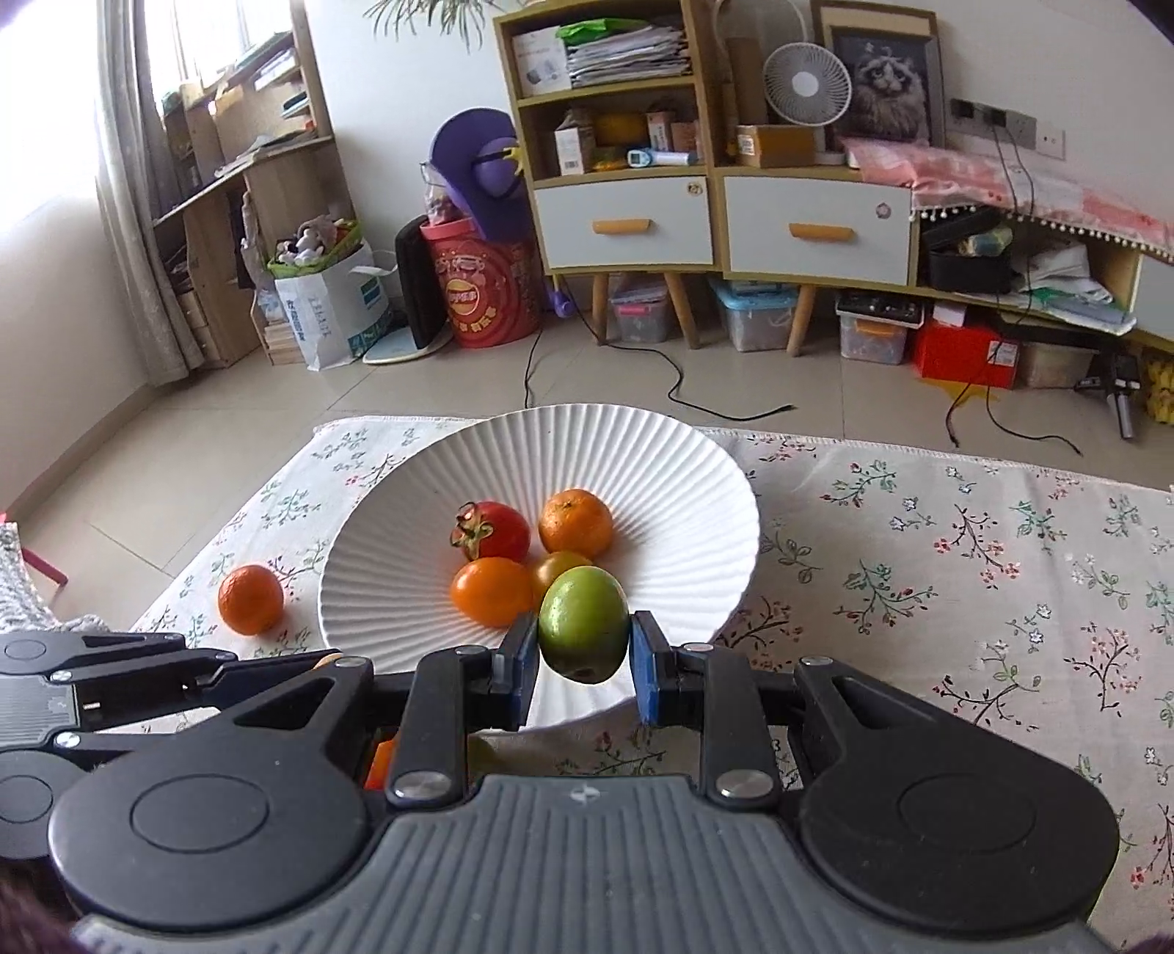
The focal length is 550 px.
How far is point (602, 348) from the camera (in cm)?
122.7
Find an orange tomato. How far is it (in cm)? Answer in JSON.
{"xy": [491, 591], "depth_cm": 24.1}
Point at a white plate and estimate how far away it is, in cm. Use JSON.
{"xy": [682, 505], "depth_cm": 26.7}
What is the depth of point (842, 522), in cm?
27.4
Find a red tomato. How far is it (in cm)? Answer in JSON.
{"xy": [491, 528], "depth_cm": 25.5}
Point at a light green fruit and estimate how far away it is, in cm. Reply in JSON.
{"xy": [585, 604], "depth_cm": 13.2}
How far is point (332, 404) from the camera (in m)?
1.300
